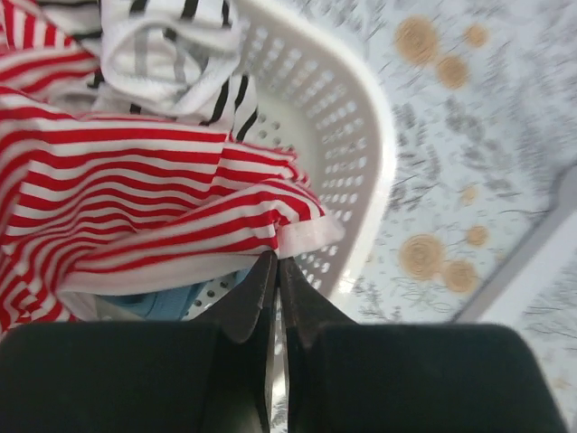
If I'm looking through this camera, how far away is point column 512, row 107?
31.7 cm

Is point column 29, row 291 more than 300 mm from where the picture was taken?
no

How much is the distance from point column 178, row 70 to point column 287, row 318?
14.6 cm

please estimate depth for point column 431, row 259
30.8 cm

